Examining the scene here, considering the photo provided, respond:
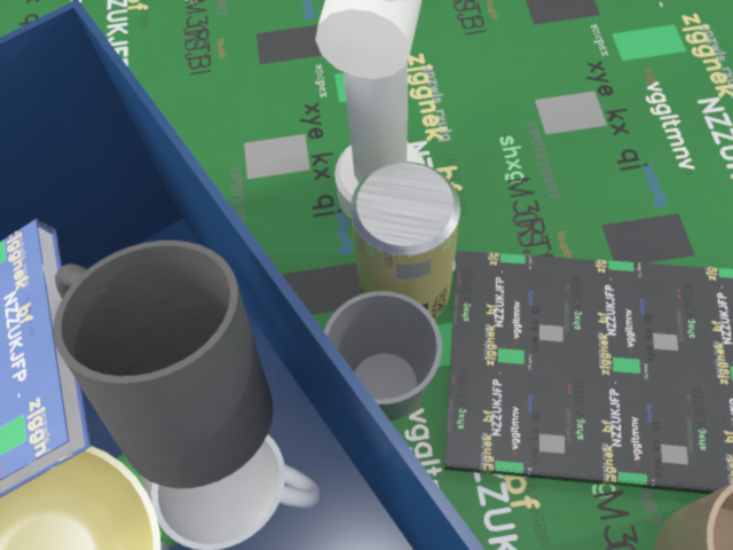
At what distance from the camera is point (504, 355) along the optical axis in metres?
0.516

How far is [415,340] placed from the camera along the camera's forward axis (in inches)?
19.51

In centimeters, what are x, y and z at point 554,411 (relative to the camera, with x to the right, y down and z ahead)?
(12.5, 9.1, 49.7)

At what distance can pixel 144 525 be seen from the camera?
0.365 meters

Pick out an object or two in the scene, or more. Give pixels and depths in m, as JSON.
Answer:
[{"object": "can", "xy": [406, 233], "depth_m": 0.438}, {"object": "cup", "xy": [387, 347], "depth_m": 0.523}, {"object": "mug", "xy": [155, 331], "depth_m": 0.348}]

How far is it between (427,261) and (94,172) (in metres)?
0.229

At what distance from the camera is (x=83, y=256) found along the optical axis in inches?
21.71

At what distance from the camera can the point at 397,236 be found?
0.437 m

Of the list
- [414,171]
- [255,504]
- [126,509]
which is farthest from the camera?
[414,171]

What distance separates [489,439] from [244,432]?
0.722 ft

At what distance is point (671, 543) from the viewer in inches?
17.20

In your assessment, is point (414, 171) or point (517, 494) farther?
point (517, 494)

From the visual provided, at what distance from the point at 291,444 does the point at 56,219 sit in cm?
21.9

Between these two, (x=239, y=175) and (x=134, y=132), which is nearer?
(x=134, y=132)

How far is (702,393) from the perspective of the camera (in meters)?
0.498

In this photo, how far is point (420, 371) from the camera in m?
0.504

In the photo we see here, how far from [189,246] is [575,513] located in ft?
1.032

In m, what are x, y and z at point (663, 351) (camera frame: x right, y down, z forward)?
(0.203, 0.052, 0.512)
